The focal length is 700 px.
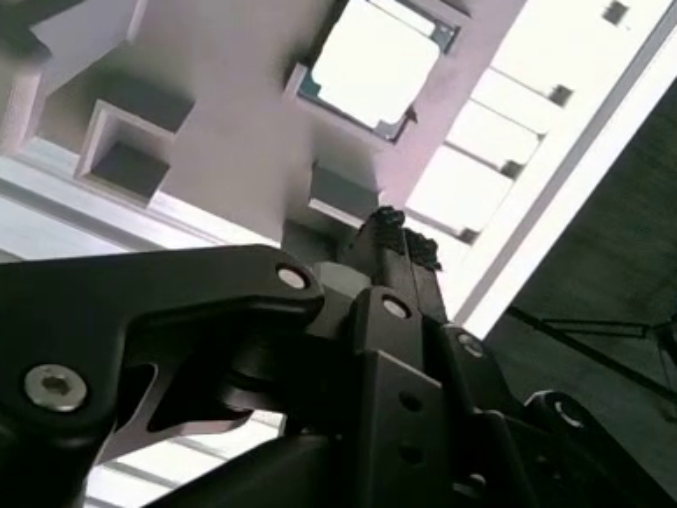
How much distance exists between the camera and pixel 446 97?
0.314 m

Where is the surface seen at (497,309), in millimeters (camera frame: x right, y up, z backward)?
(85, -30, -374)

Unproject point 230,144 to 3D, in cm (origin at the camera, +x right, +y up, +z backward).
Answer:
(-5.0, 5.0, -32.7)

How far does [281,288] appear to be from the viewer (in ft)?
0.366

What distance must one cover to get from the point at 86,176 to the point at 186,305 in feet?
0.715

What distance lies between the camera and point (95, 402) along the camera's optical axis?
0.240 ft

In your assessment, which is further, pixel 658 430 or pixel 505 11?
pixel 658 430

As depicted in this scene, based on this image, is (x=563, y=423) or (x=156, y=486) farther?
(x=156, y=486)

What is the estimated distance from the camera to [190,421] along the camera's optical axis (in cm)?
10.7

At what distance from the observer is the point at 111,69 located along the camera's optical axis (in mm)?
312

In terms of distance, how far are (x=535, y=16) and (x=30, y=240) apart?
266 millimetres

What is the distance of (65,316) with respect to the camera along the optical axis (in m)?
0.083

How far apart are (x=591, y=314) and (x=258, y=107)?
118.8cm

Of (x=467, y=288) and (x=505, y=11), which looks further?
(x=467, y=288)

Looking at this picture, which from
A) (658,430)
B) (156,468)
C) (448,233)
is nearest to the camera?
(448,233)

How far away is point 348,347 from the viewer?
0.109 metres

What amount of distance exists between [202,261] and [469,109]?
0.786 ft

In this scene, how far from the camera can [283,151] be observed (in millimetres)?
328

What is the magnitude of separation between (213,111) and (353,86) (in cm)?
6.7

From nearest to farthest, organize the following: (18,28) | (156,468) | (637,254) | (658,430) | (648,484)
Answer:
(648,484), (18,28), (156,468), (637,254), (658,430)

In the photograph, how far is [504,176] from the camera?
340 mm

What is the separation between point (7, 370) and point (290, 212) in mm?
275

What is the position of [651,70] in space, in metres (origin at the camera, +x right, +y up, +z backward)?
(0.139, 0.081, -0.313)
